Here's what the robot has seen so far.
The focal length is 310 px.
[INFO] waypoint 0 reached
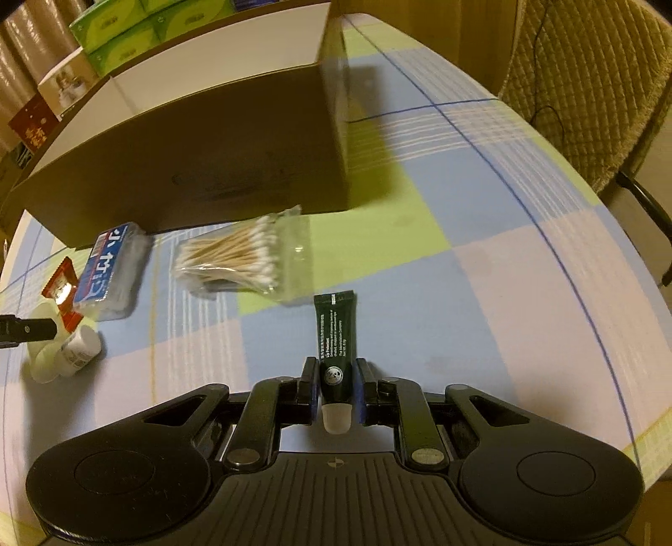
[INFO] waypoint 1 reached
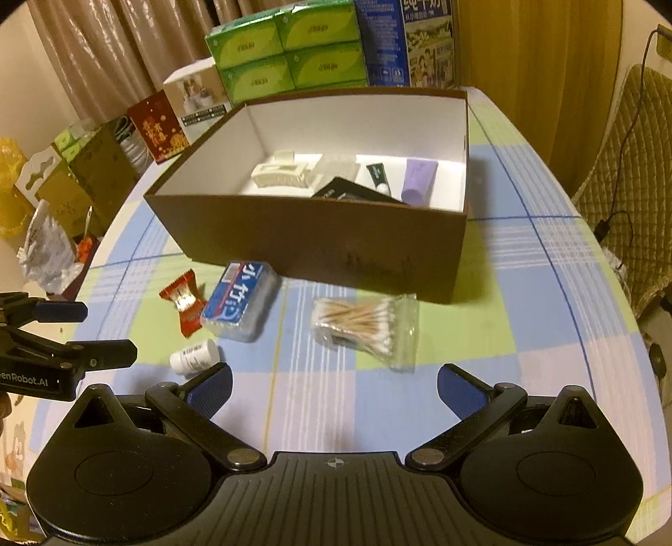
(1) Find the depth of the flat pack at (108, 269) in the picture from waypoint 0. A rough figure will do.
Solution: 21 cm
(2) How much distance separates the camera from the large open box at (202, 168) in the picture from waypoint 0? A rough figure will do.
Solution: 19 cm
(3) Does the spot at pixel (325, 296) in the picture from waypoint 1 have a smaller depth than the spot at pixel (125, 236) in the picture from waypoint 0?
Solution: no
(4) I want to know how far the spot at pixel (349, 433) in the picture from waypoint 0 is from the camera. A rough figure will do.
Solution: 15 cm
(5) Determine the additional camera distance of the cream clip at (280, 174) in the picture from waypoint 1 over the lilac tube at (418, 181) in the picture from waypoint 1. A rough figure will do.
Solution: 6 cm
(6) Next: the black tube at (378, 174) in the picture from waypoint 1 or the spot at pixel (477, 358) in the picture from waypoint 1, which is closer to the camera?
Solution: the spot at pixel (477, 358) in the picture from waypoint 1
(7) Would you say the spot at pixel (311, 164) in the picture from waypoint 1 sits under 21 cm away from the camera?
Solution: no
